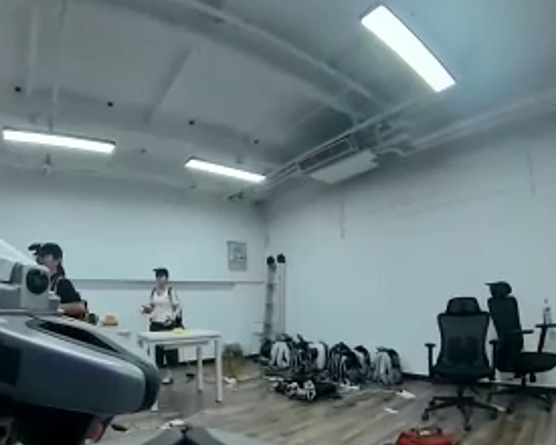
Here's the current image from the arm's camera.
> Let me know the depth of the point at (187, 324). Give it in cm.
477.4 cm
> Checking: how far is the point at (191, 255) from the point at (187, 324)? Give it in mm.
1198 mm
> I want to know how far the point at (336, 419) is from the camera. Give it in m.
2.504 m
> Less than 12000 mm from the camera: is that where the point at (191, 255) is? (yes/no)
yes
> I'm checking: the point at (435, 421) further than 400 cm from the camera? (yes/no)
no
